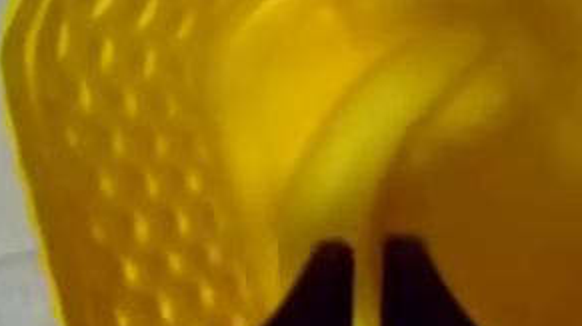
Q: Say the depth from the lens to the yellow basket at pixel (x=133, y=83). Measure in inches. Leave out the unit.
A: 10
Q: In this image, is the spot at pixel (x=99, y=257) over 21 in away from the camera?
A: No
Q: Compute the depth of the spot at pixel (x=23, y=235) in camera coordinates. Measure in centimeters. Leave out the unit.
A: 34
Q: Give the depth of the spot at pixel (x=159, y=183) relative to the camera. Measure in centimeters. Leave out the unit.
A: 24
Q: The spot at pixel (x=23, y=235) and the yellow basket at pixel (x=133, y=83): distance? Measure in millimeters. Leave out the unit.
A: 134
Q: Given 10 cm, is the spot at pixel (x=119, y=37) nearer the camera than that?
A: No
